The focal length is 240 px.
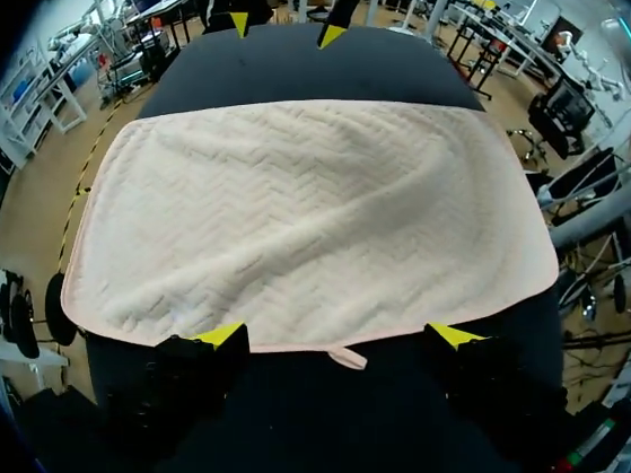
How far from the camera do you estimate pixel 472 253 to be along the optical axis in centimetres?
23.6

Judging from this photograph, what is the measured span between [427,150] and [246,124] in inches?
9.52

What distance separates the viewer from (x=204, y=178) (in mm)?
245

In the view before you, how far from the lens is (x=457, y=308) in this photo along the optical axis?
21.3 centimetres

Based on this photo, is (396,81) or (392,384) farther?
(396,81)

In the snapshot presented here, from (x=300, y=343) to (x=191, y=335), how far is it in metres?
0.101

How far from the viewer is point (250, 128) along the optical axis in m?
0.275

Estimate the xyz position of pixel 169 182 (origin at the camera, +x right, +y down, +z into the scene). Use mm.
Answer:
(-174, -64, 242)

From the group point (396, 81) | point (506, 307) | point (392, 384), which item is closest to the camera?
point (392, 384)

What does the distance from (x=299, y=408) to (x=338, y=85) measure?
42.5 centimetres

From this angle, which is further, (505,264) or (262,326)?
(505,264)

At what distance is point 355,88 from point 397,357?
1.221 ft

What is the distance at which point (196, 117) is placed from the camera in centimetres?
28.2

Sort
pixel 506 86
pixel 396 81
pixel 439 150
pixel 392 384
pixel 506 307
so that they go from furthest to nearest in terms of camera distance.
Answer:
1. pixel 506 86
2. pixel 396 81
3. pixel 439 150
4. pixel 506 307
5. pixel 392 384

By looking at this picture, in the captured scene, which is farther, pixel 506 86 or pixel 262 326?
pixel 506 86

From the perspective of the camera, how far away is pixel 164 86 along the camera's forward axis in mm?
323

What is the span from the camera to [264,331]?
7.78 inches

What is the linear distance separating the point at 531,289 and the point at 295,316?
30.8cm

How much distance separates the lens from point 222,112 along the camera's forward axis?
11.29 inches

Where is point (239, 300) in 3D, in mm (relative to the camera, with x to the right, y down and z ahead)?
(-68, 58, 203)

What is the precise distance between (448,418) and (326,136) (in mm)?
359

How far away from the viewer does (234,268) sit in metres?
0.212

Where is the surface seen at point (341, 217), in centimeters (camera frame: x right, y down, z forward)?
(2.6, -1.9, 23.9)
